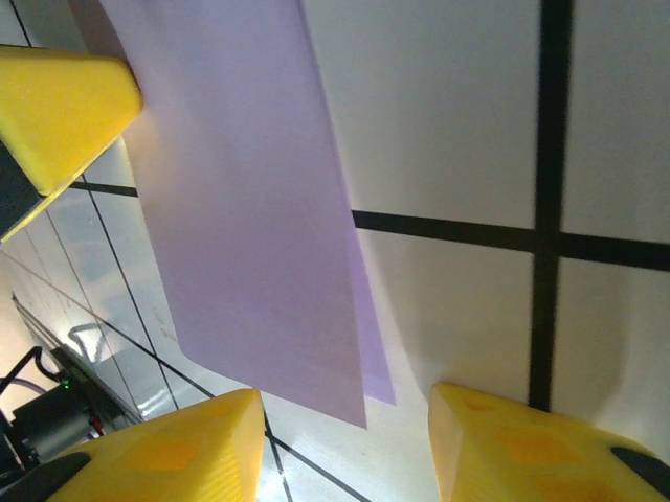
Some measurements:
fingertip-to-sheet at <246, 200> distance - 5.8 cm
